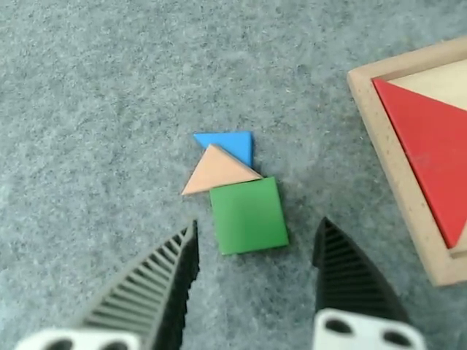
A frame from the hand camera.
1. After rotating the image 180 degrees, does the red triangle near column 430, row 127 appear to the left of the tan triangle near column 217, row 169?
Yes
2. Turning the picture a quarter turn counterclockwise, is the green square near column 249, row 216 then above or below the red triangle near column 430, row 127?
Below
